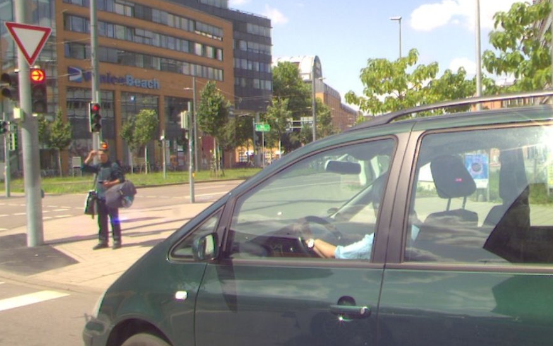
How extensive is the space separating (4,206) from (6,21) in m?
12.4

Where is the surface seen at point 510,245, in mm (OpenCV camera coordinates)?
(1213, 359, 3065)

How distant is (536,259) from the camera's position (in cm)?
356

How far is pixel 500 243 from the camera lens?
3.00 meters

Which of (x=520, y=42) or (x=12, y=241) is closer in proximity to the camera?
(x=12, y=241)

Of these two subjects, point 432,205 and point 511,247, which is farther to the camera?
point 511,247

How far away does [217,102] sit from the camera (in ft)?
134

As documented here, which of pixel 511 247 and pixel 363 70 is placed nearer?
pixel 511 247

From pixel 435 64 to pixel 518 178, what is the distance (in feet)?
79.6

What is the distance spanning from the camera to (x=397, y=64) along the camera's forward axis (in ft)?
93.3

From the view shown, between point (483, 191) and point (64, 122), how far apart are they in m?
67.8

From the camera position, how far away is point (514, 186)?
9.98 feet

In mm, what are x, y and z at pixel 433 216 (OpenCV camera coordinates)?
(629, 164, 2409)

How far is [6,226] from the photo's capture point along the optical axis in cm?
1676

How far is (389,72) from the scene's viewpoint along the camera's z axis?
87.8 feet

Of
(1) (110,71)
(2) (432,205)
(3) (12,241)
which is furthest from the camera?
(1) (110,71)

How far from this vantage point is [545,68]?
60.5ft

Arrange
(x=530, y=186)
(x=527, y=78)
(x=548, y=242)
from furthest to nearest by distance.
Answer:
1. (x=527, y=78)
2. (x=548, y=242)
3. (x=530, y=186)

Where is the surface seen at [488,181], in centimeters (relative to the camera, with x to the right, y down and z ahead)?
(92, 3, 258)

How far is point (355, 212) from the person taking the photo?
437 centimetres

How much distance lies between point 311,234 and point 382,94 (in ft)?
81.8

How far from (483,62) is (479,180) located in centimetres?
1717

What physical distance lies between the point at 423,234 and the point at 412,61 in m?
26.0
